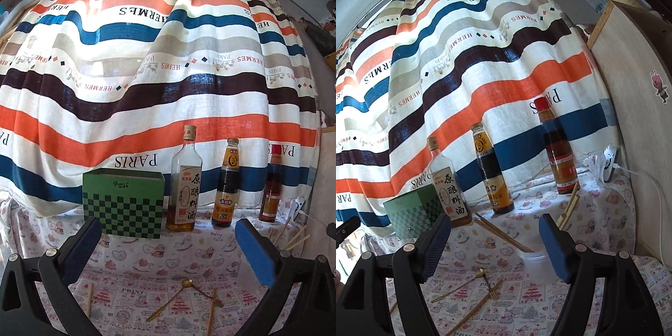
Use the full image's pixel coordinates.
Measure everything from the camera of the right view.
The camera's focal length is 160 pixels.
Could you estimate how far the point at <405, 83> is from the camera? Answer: roughly 40.7 centimetres
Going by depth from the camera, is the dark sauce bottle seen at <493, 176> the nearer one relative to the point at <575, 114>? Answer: nope
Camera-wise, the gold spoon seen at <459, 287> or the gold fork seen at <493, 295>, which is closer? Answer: the gold fork
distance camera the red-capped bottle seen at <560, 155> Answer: roughly 37.5 centimetres
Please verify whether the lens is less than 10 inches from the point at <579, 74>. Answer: nope
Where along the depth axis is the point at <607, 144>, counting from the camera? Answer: roughly 35.8 centimetres
